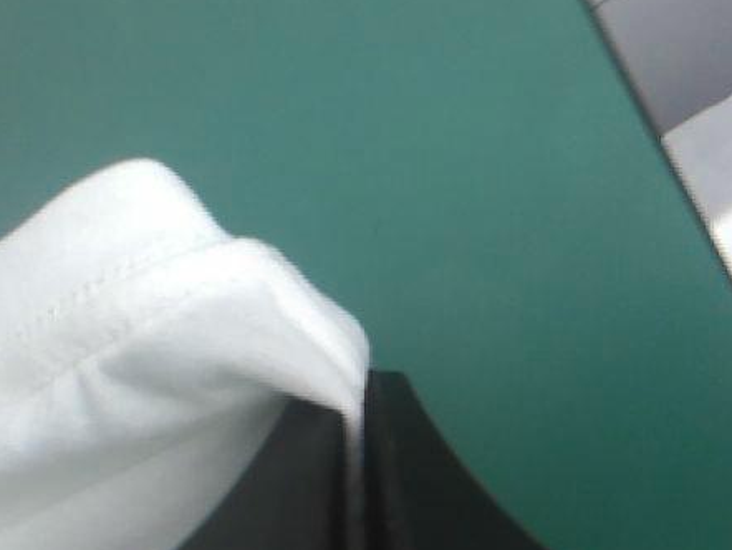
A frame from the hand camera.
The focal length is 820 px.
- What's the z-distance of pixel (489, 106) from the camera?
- I'd say 21.3 cm.
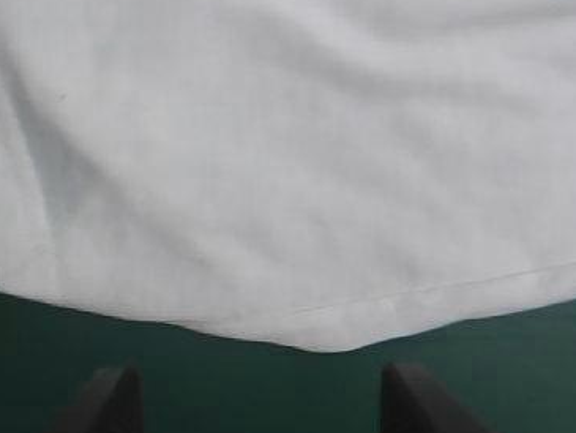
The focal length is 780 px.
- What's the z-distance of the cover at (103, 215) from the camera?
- I'd say 25.1 cm.
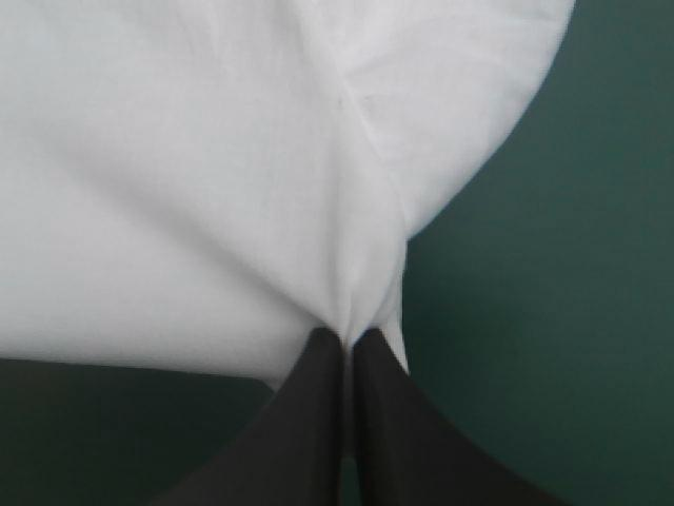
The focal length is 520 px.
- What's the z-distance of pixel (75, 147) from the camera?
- I'd say 17.9 cm.
